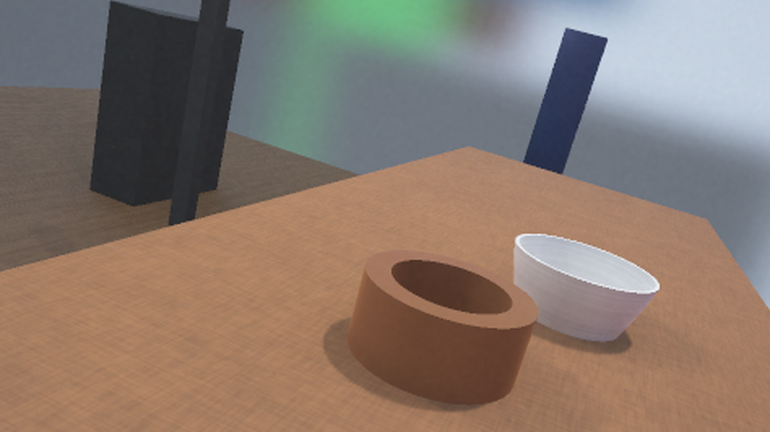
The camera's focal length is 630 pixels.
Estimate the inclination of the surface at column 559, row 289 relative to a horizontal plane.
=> 74 deg
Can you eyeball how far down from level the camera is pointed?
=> 15 deg
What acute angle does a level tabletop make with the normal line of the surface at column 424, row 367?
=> 0 deg
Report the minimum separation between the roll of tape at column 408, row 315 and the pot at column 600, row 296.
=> 0.064 m
